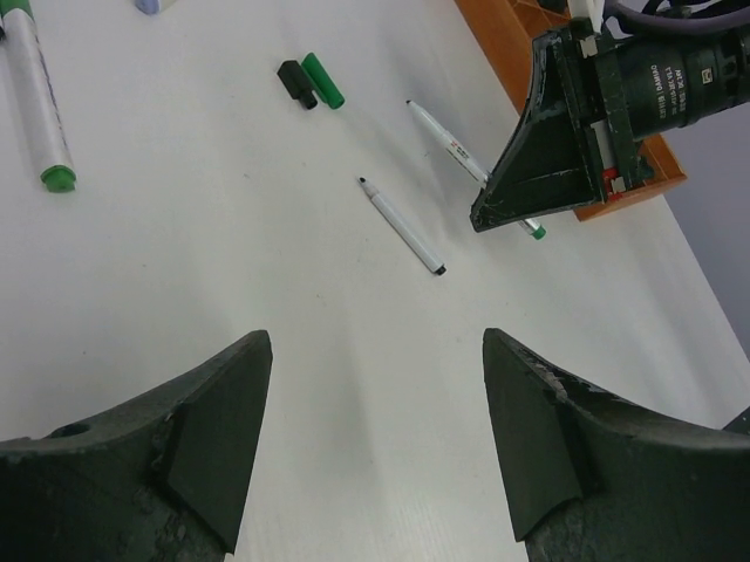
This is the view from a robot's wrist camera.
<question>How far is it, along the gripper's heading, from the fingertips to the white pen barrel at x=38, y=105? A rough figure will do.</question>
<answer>about 111 mm</answer>
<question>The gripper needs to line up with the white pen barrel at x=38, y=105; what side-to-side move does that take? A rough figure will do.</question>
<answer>151 mm to the left</answer>
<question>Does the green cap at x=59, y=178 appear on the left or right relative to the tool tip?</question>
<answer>left</answer>
